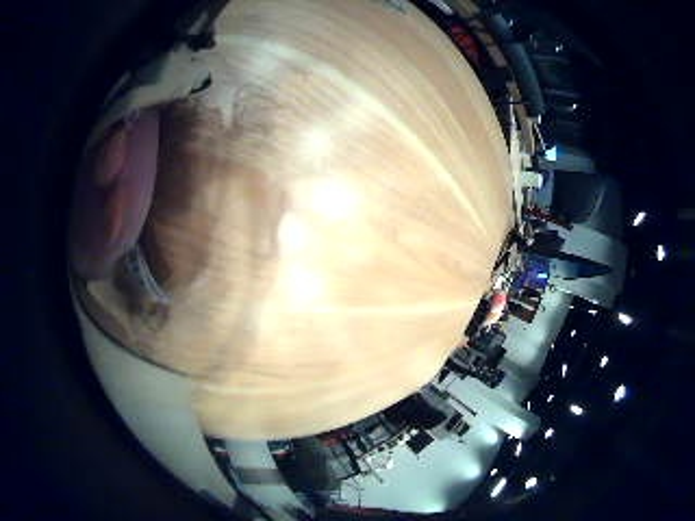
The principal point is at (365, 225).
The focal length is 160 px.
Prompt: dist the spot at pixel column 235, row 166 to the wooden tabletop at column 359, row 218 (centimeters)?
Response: 8.6 cm

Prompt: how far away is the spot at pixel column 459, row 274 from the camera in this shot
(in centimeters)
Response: 24.5 cm

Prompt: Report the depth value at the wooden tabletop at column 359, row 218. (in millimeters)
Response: 118 mm

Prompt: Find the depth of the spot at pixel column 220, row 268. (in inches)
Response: 2.9 in

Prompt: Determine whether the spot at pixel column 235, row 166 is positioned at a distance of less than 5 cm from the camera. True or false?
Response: false

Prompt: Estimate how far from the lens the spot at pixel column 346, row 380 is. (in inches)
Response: 6.4 in

